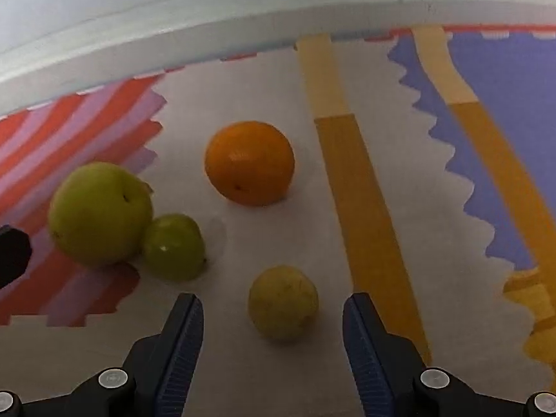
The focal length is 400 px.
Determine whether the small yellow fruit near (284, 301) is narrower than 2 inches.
Yes

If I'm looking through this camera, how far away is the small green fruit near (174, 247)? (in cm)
16.3

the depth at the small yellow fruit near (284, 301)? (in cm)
13.9

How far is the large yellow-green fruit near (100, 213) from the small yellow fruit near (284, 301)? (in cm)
8.5

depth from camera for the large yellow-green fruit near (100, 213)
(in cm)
15.8

